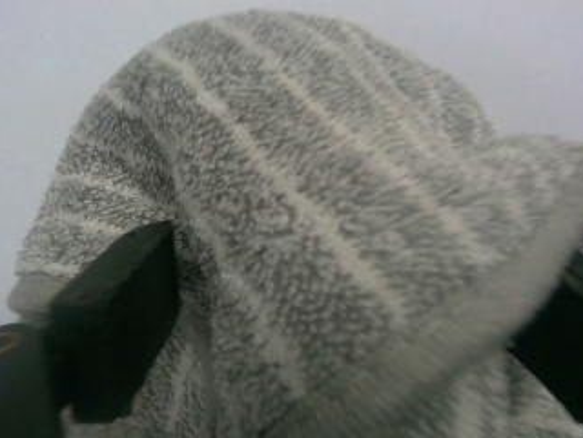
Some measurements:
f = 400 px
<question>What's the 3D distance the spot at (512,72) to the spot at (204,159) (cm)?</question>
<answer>14.7 cm</answer>
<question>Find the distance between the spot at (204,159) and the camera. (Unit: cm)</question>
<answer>7.6 cm</answer>
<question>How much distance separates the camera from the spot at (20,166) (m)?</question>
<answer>0.139 m</answer>
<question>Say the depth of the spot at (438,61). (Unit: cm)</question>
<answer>16.4 cm</answer>
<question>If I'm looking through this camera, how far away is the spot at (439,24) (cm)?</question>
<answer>17.3 cm</answer>
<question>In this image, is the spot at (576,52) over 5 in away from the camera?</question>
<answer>Yes</answer>
